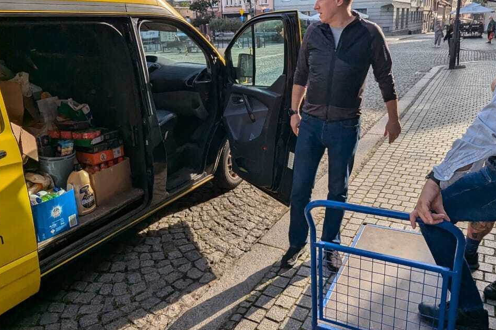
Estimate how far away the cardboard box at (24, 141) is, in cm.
274.8
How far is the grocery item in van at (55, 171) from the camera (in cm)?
325.6
